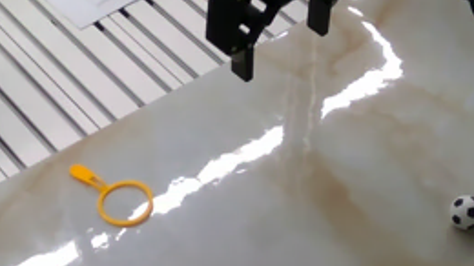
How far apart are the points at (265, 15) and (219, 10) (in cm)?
3.9
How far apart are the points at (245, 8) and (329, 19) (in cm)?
9.9
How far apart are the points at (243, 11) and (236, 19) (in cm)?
3.5
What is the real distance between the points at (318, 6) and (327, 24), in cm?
1.8
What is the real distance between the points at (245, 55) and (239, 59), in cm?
0.6
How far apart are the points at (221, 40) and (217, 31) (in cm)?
0.9
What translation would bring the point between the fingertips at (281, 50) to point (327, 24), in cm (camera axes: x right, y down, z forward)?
4.1, -2.4, 0.4
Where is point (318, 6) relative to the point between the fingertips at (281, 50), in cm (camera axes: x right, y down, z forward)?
3.2, -3.8, -0.3
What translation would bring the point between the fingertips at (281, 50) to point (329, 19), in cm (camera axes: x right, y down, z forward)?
4.2, -2.8, 0.1
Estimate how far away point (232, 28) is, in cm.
66.0
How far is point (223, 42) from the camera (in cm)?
67.0
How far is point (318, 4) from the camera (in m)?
0.742
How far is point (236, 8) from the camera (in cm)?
64.8
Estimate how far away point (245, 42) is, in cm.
68.3
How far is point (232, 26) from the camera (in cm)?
65.9
